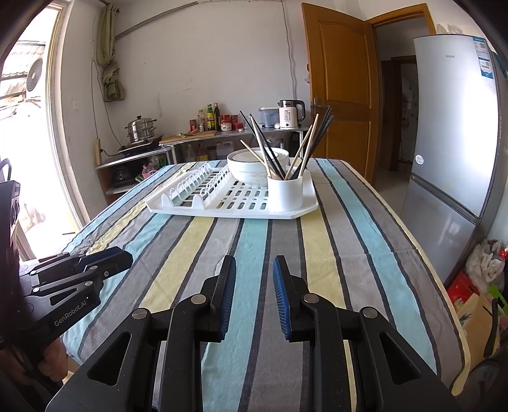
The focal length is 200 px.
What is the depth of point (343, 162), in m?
0.670
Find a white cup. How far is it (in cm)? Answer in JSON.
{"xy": [284, 193], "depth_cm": 34.4}
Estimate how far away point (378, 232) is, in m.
0.298
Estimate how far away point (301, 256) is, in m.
0.271
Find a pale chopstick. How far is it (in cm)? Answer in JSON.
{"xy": [307, 151], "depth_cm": 33.4}
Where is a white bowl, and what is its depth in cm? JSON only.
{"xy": [246, 168], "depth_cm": 42.6}
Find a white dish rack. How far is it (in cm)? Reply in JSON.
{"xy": [212, 183], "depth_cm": 46.9}
